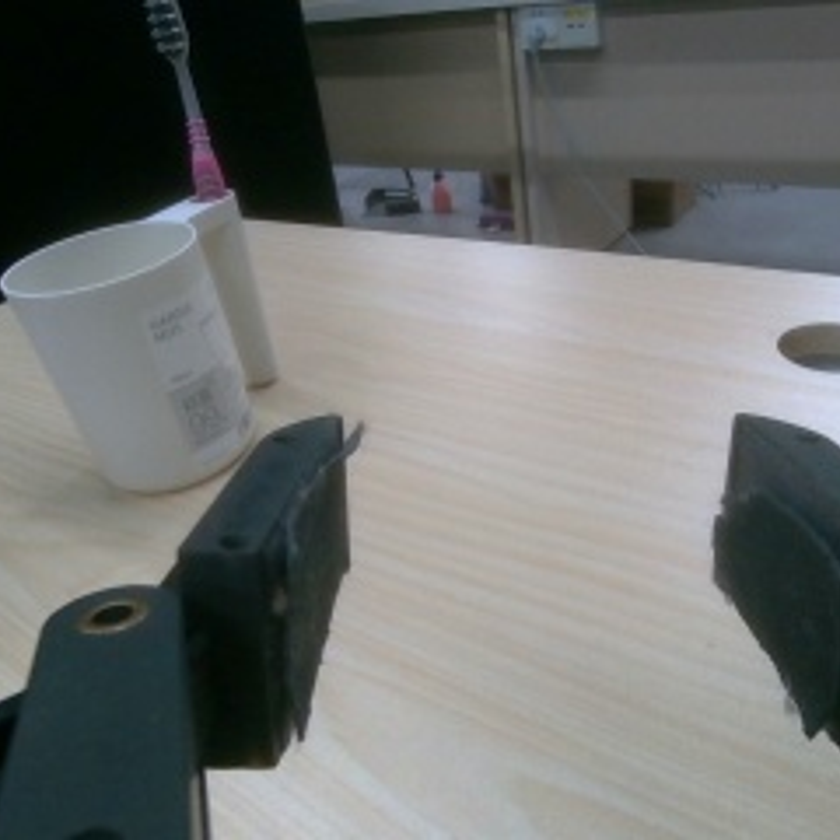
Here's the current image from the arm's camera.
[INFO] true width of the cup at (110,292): 7 centimeters
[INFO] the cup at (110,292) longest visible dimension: 12 centimeters
